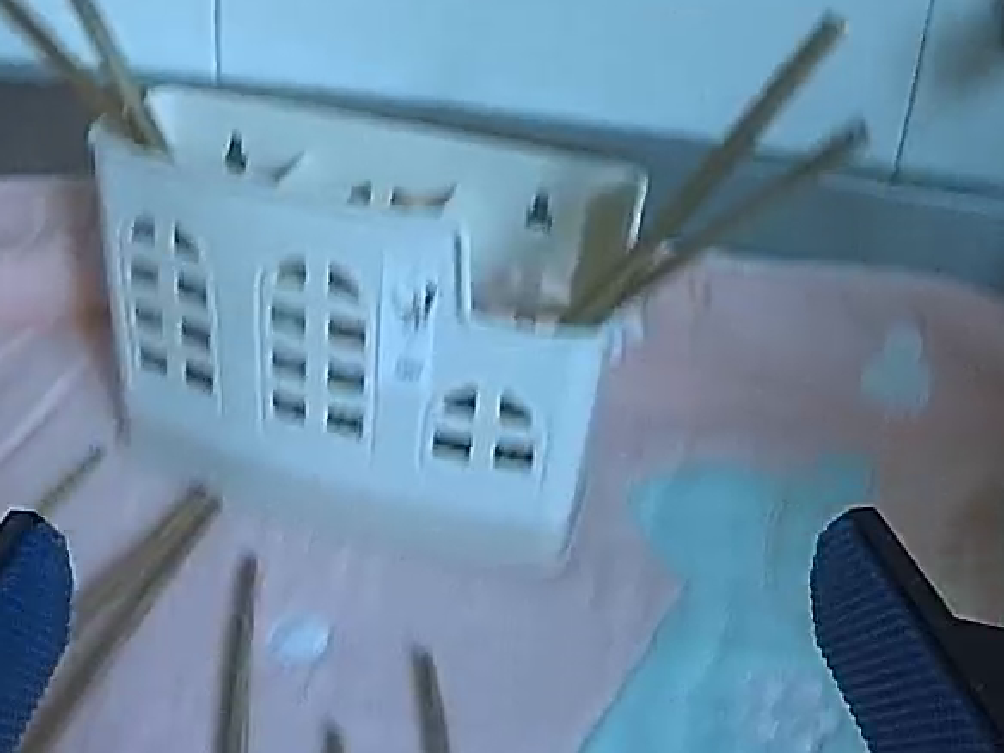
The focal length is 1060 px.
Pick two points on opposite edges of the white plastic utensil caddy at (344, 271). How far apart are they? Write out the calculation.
Actual size ≈ 14.1 cm
Edge pixels: (298, 483), (378, 118)
Size in the image = √((378 − 298)² + (483 − 118)²) = 374 px
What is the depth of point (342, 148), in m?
0.403
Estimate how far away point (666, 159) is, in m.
0.473
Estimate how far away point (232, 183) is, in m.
0.348
